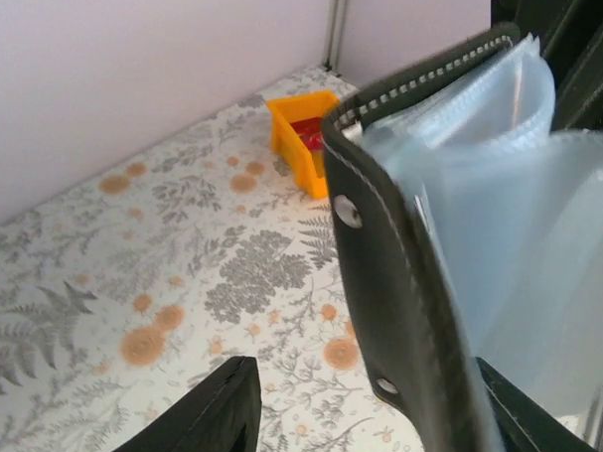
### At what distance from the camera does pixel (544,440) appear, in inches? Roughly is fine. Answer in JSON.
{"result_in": 2}

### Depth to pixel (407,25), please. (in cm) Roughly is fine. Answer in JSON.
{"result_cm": 82}

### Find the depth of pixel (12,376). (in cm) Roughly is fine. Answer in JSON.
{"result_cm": 46}

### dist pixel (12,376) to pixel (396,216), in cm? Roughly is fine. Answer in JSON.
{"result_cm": 52}

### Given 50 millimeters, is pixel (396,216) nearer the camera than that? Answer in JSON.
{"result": false}

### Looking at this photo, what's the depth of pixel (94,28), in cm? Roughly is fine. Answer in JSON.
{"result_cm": 54}

